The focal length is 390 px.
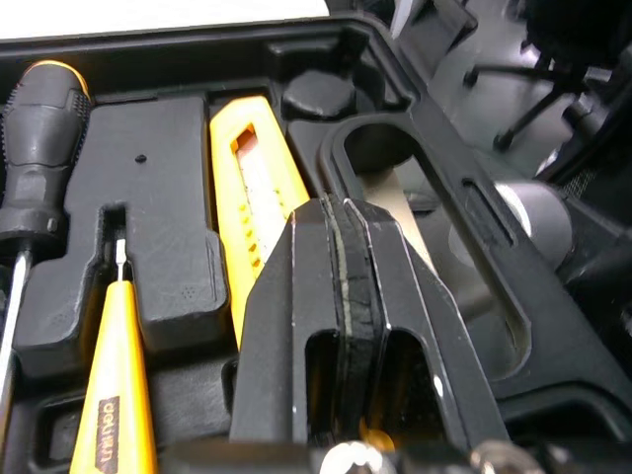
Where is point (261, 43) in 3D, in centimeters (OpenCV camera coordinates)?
(-2.3, -8.4, 16.9)

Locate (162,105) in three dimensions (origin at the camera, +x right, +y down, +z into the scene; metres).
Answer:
(-0.056, -0.048, 0.143)

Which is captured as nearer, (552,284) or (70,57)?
(552,284)

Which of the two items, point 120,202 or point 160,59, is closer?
point 120,202

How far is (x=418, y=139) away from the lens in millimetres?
130

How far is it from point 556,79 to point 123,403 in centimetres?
128.7

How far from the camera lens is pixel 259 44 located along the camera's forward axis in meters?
0.170

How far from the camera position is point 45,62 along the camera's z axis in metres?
0.148

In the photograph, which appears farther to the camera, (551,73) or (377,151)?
(551,73)

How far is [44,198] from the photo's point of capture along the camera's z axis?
11.5 cm

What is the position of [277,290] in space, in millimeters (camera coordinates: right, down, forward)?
(-6, 9, 62)

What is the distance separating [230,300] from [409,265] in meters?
0.051

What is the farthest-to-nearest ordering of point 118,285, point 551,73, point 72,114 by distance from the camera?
1. point 551,73
2. point 72,114
3. point 118,285

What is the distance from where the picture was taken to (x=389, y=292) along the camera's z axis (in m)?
0.061

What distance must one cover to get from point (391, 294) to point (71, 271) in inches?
3.43

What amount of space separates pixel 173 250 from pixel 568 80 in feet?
4.093

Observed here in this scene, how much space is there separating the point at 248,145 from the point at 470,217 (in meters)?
0.076

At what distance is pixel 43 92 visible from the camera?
0.451 feet

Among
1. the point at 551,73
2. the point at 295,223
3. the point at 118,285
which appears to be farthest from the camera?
the point at 551,73

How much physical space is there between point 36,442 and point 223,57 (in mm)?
151

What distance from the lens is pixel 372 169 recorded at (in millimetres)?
148

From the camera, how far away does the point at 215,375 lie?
9.8cm

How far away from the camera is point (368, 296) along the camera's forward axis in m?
0.060
